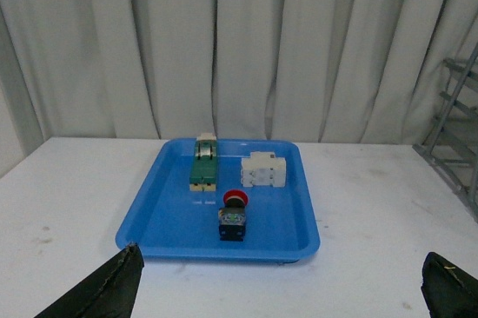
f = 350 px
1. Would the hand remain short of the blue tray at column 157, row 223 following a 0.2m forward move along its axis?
Yes.
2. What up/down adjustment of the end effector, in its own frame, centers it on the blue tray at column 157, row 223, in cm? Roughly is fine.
25cm down.
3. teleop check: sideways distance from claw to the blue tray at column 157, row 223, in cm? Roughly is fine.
14cm to the left.
